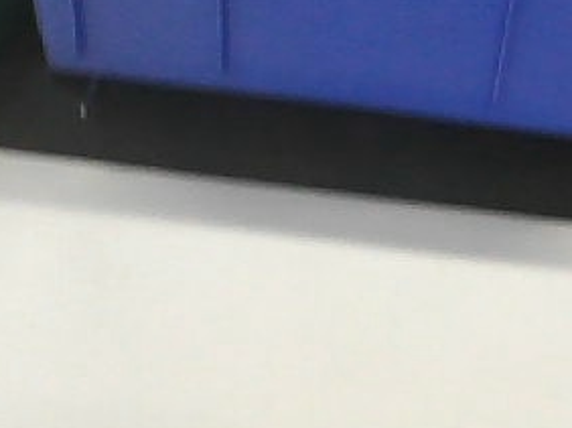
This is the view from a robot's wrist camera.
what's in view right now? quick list blue plastic bin, black strip, white surface
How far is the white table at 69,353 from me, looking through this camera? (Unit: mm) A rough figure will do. Close to 536 millimeters.
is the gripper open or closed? Can't tell, the gripper isn't visible in this photo.
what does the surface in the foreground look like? It's a plain, smooth white surface, like a tabletop.
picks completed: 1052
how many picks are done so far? 1052 picks have been completed.
